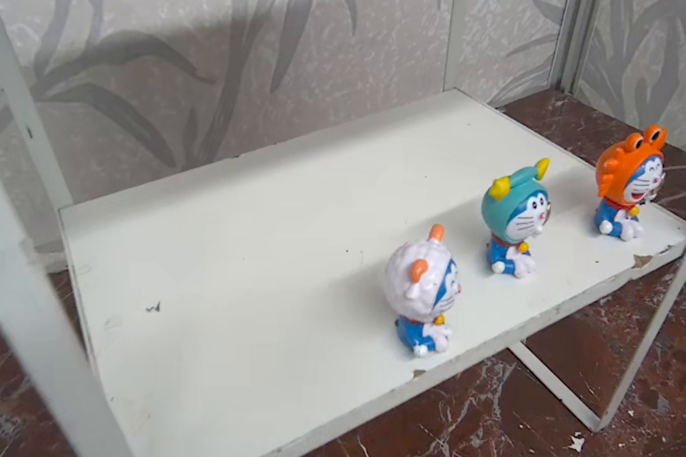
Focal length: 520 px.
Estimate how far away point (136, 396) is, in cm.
21.0
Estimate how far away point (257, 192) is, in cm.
30.9
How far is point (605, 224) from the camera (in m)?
0.260
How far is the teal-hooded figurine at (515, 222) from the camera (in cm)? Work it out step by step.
Real size: about 4.9 cm
Edge pixels: (515, 171), (517, 277)
Size in pixels = sqrt((517 - 515)^2 + (277 - 171)^2) = 106 px
Depth = focal length * real size / size in pixels = 520 * 4.9 / 106 = 24.0 cm
